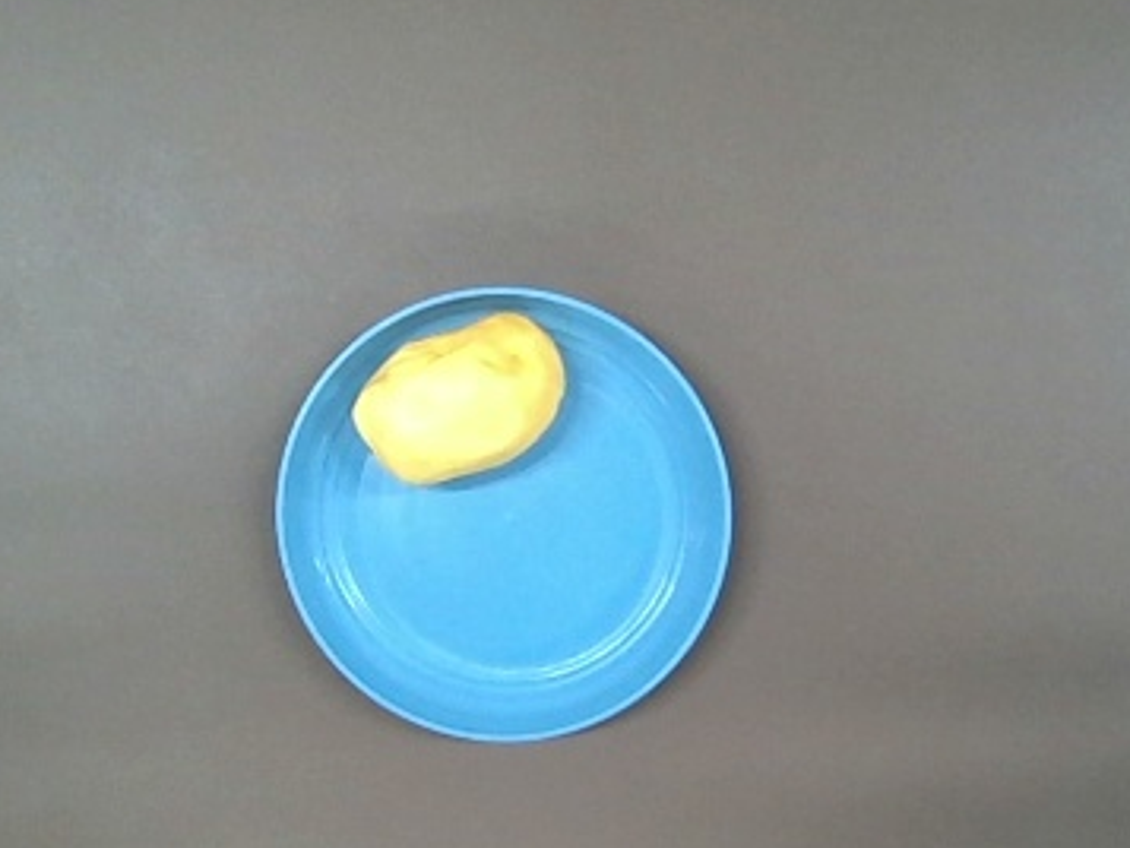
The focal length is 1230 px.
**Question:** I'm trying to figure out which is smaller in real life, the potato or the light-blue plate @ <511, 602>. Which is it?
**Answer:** The potato

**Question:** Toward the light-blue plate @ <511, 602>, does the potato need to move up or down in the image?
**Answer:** Down

